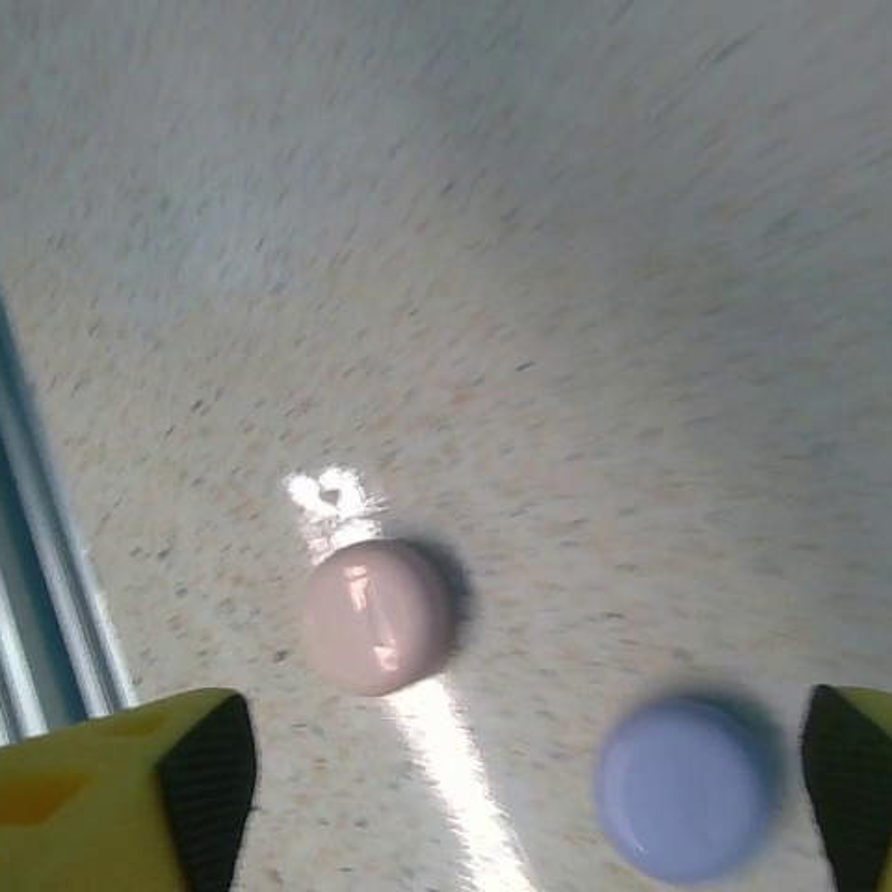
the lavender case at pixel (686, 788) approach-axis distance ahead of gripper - 6.8 cm
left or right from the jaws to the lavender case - right
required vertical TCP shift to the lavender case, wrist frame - down: 9.6 cm
